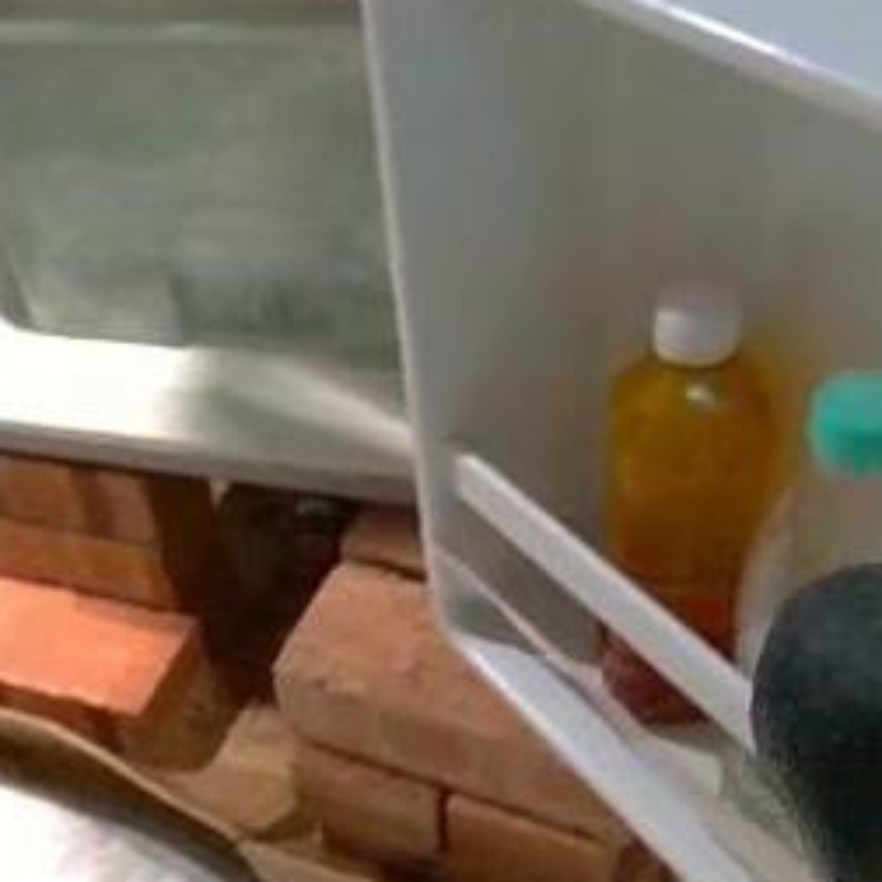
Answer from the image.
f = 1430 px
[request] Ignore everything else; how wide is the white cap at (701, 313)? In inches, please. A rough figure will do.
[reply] approx. 1 inch
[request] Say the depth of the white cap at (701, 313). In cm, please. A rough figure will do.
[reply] approx. 48 centimeters
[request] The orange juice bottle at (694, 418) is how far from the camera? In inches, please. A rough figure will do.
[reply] approx. 20 inches
